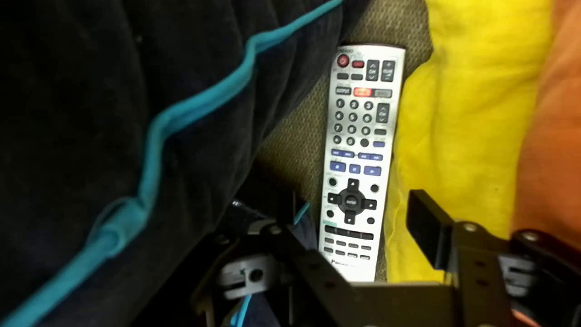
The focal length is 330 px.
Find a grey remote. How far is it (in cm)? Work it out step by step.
Position in the image: (356, 158)
Edge pixels: (324, 157), (390, 166)
Size in the image = √((390 - 324)² + (166 - 157)²) = 67 px
True size ≈ 5.0 cm
Distance = focal length × true size / size in the image = 330 × 5.0 / 67 = 24.6 cm
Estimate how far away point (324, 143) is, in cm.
27.2
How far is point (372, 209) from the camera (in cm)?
26.3
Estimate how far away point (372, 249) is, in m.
0.271
